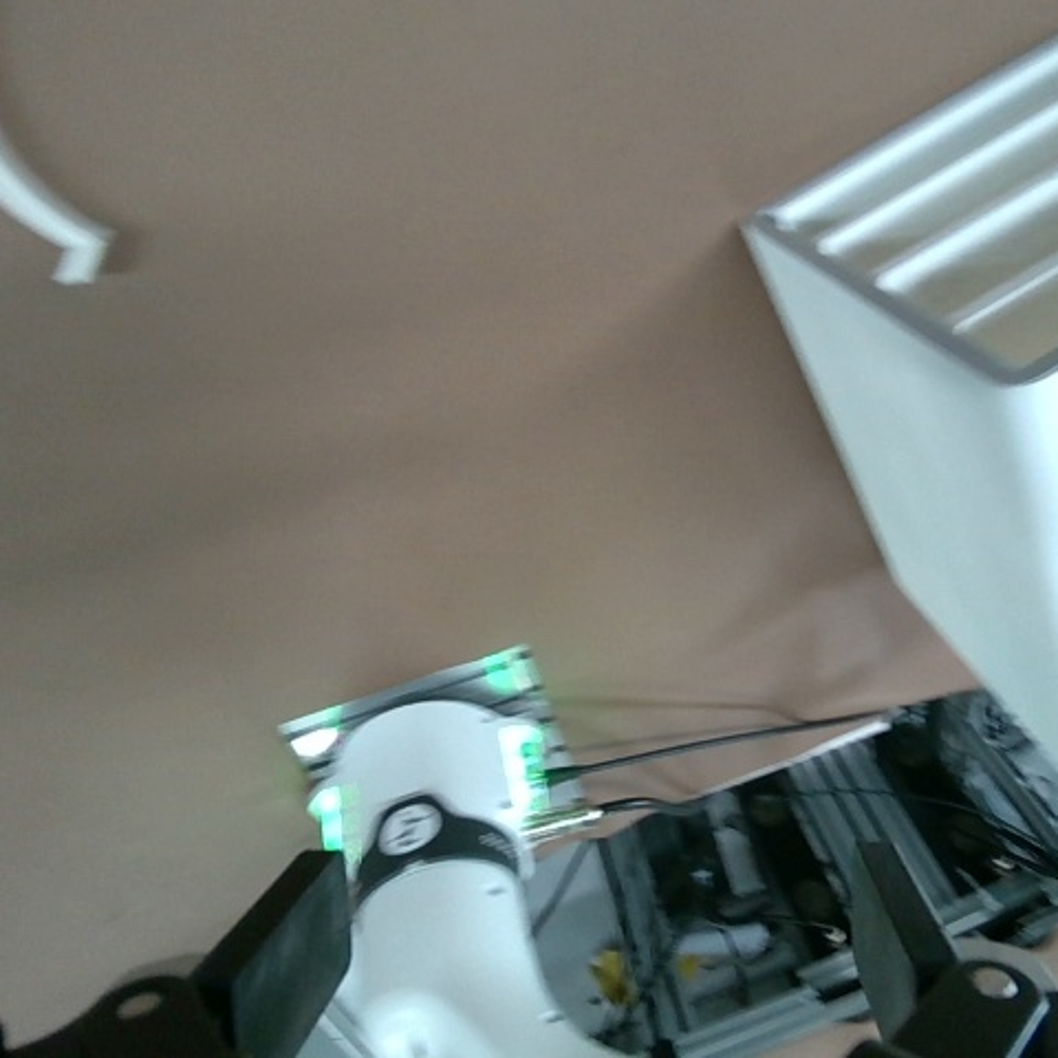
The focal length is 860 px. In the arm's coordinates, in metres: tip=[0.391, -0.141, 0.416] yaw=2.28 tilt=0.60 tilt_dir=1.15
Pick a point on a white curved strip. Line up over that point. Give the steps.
White curved strip: pixel (62, 225)
Where the gripper would land: (434, 243)
Error right in the image ≈ -0.178 m
Error up in the image ≈ 0.033 m
Image right, in the arm's axes = (cos(yaw), sin(yaw)) = (cos(2.28), sin(2.28)) = (-0.651, 0.759)
Image up, in the arm's axes = (-sin(yaw), cos(yaw)) = (-0.759, -0.651)
Move = error right × image right + error up × image up = -0.178 × (-0.651, 0.759) + 0.033 × (-0.759, -0.651) = (0.091, -0.157) m
New position = tip + move = (0.391, -0.141) + (0.091, -0.157) = (0.482, -0.298) m
Distance to move = √(0.091² + (-0.157)²) = 0.181 m
Lined up before the move (within 0.02 m)? 0.181 ≥ 0.02, so no
